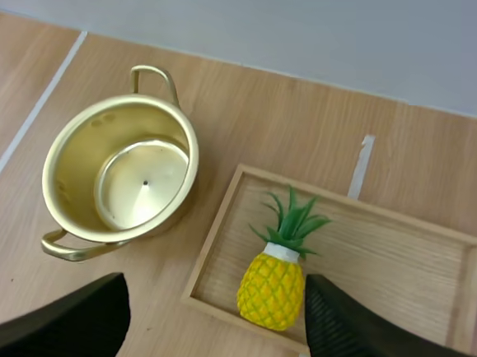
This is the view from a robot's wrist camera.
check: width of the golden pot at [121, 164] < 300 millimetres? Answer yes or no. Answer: yes
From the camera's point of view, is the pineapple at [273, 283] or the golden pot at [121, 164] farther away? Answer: the golden pot
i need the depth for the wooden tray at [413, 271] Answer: approximately 318 millimetres
